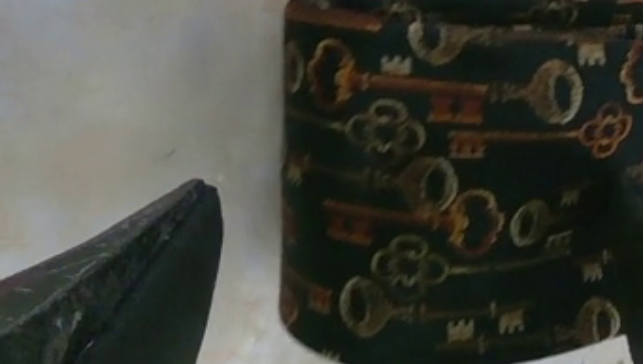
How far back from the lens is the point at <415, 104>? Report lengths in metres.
0.133
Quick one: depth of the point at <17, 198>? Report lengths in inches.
6.6
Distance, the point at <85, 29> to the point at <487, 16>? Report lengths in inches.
3.2
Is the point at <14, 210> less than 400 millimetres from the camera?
yes
